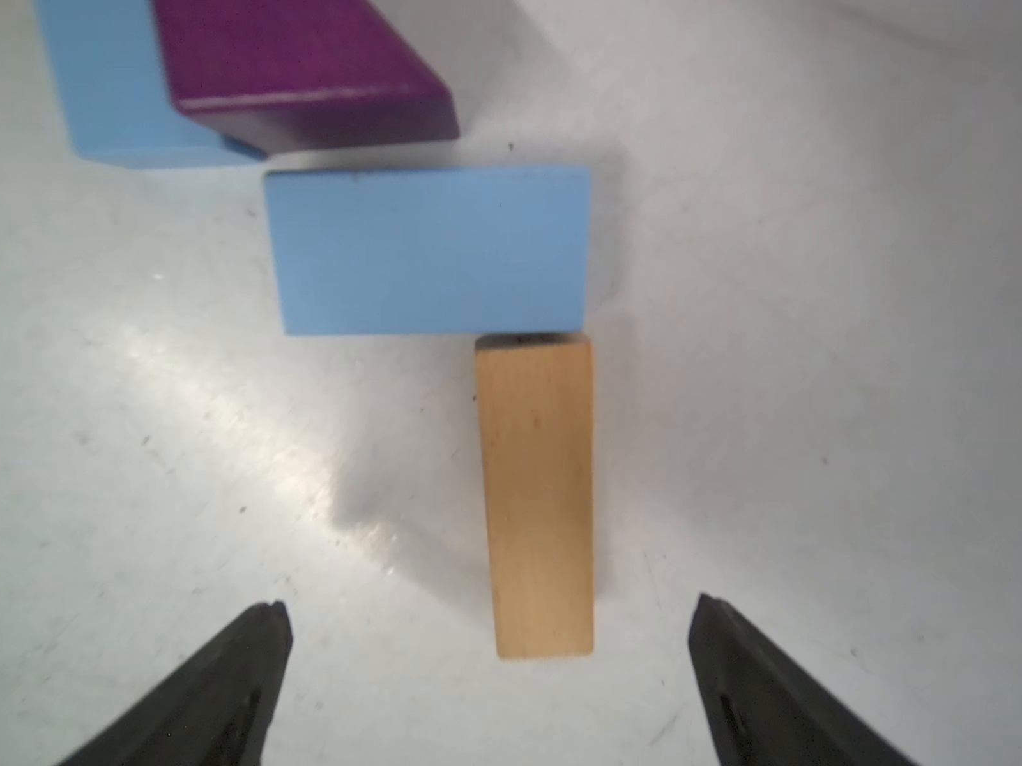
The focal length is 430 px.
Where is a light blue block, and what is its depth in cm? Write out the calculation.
Location: (406, 251)
Edge pixels: (275, 253), (587, 249)
Apparent span = √((587 − 275)² + (253 − 249)²) = 312 px
Real span ≈ 5.8 cm
Depth = focal length × real span ÷ apparent span = 430 × 5.8 ÷ 312 = 8.0 cm
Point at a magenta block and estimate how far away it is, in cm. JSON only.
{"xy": [291, 75], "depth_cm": 6.1}
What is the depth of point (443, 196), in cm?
7.7
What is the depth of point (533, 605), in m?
0.100
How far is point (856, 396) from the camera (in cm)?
10.4
